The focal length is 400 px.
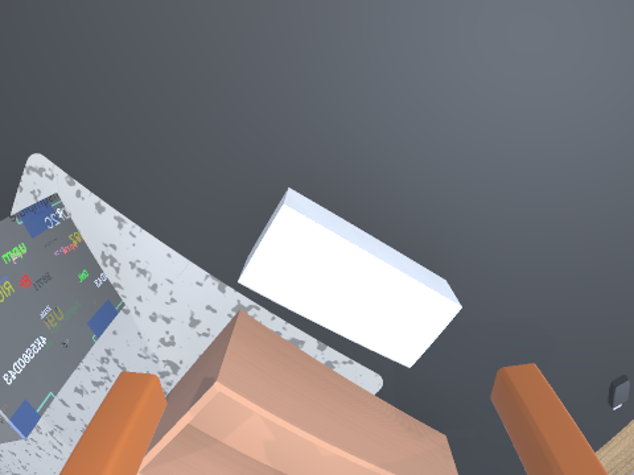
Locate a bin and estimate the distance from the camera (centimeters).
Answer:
[291,404], 15.4 centimeters

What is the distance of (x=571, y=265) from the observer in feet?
0.576

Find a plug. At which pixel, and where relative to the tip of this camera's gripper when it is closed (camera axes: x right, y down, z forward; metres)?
(618, 392), offset (0.204, 0.062, 0.092)

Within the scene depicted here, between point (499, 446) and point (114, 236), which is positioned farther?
point (499, 446)

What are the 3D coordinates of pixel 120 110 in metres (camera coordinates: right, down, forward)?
(-0.085, -0.055, 0.151)

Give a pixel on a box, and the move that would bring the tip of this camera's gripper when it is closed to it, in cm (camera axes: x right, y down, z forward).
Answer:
(1, 327), offset (-11.6, -1.4, -0.2)

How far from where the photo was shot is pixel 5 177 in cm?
16.1

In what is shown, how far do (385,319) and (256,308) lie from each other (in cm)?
6.3

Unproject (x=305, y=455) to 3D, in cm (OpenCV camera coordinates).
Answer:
(-0.8, 13.6, 22.0)

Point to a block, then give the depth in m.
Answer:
(348, 281), 0.148 m

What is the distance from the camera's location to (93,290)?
165 mm

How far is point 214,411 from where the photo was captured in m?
0.207

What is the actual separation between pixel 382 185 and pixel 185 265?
0.315 ft

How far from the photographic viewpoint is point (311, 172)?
16.1 cm

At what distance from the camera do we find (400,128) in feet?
0.506

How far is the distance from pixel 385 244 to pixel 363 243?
0.065 feet

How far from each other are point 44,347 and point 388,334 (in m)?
0.139

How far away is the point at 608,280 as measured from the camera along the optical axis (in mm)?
179

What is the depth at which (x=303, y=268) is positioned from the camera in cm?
14.7

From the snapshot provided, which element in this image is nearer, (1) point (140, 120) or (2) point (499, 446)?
(1) point (140, 120)
